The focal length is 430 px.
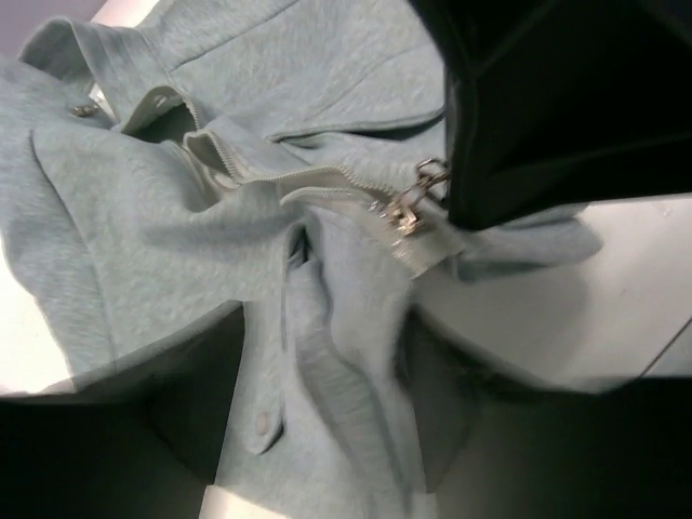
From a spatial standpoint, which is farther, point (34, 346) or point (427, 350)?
point (34, 346)

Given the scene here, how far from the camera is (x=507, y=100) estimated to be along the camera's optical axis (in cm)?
7.5

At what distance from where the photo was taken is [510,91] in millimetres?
73

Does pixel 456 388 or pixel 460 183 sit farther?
pixel 460 183

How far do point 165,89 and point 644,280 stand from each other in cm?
43.4

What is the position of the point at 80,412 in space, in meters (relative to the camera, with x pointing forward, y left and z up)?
(0.049, 0.031, -0.018)

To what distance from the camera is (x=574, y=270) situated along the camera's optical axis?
1.036ft

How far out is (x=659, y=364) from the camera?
289mm

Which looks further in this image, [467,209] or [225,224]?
[225,224]

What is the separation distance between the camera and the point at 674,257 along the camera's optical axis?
11.81 inches

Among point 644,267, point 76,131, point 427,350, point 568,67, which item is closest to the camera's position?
point 568,67

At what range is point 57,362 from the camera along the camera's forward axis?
421 mm

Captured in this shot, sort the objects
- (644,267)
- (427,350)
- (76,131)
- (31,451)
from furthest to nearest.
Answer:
(76,131), (644,267), (427,350), (31,451)

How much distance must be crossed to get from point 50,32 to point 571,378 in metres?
0.582

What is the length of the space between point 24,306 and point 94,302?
0.415 feet

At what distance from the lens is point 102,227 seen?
1.283ft

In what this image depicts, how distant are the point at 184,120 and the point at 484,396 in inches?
16.80

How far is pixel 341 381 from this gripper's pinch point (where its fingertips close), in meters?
0.123

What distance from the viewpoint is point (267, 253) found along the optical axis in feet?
1.139

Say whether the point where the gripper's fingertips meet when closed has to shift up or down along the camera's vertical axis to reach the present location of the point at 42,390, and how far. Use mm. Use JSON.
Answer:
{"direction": "down", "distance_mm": 117}

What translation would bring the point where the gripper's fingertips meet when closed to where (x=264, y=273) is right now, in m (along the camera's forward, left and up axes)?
(0.198, 0.058, 0.004)

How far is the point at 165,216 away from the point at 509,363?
0.300 m

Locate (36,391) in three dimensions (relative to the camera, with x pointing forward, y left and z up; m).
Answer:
(0.416, 0.303, -0.134)

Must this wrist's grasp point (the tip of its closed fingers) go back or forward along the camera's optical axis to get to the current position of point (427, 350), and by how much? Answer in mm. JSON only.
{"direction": "back", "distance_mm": 52}

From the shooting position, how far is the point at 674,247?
302mm

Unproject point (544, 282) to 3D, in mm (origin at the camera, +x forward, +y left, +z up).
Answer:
(320, -153, -19)

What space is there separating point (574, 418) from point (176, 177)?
0.385 m
